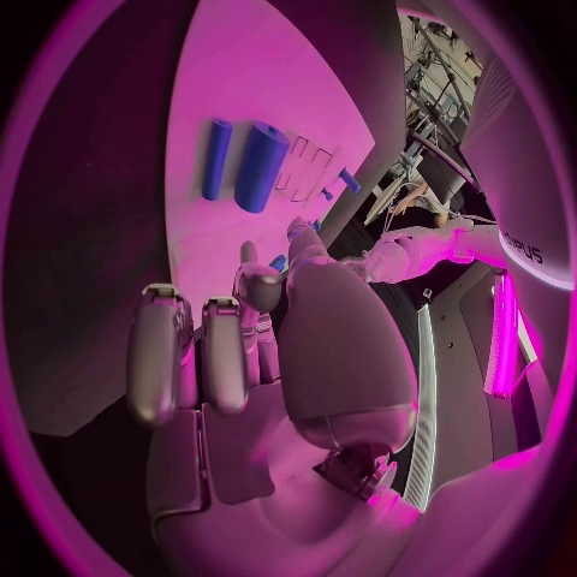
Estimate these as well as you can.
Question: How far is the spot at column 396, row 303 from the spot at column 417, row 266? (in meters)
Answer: About 2.109 m.

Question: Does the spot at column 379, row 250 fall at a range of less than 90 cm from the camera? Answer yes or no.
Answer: yes

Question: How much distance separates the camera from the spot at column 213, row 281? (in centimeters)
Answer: The depth is 23.0 cm.

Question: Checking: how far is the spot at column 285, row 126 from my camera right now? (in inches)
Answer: The spot at column 285, row 126 sits about 4.8 in away.

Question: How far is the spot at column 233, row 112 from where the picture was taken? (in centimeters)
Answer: Around 8.4 cm.

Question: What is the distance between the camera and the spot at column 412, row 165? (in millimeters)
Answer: Approximately 894 mm.

